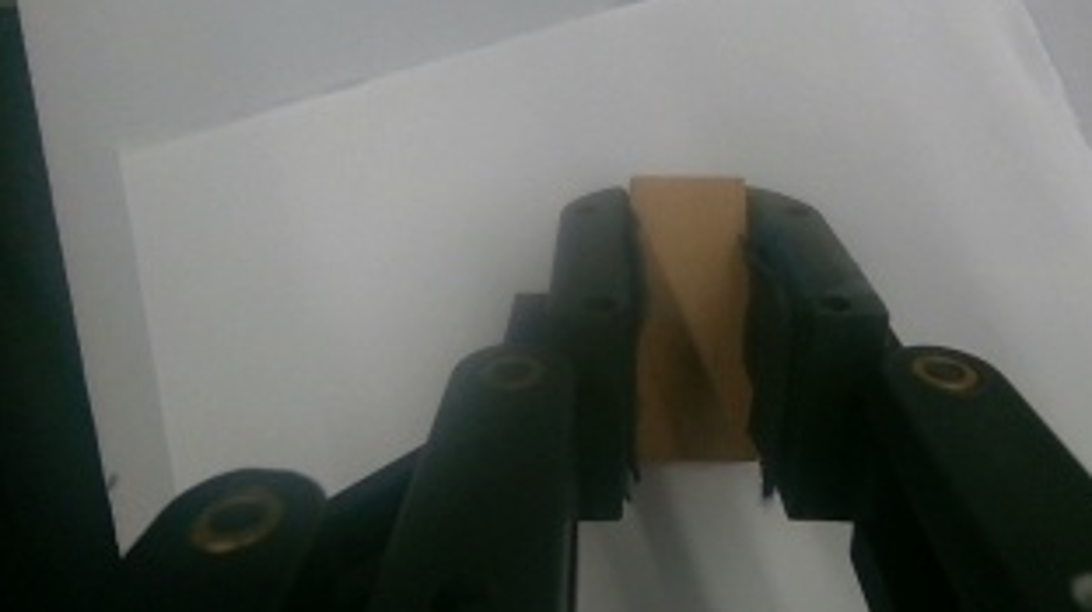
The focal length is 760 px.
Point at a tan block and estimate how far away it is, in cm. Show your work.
Position in the image: (691, 330)
Edges: (688, 179), (695, 458)
Size in pixels = sqrt((695 - 688)^2 + (458 - 179)^2) = 279 px
Actual size ≈ 3.5 cm
Depth = focal length * actual size / size in pixels = 760 * 3.5 / 279 = 9.5 cm
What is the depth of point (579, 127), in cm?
12.5
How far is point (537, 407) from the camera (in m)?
0.068
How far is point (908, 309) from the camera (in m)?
0.116
